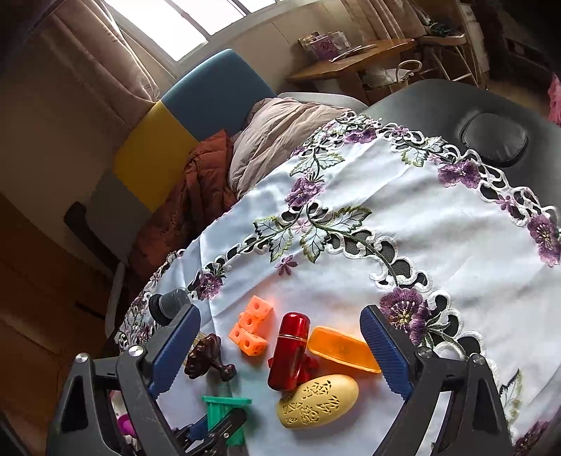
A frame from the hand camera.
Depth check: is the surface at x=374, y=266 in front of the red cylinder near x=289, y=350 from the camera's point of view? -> no
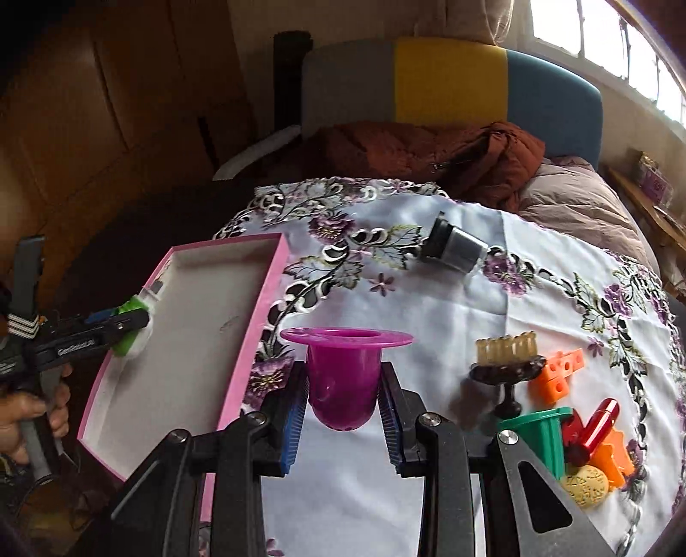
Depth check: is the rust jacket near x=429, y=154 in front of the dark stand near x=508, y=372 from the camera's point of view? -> no
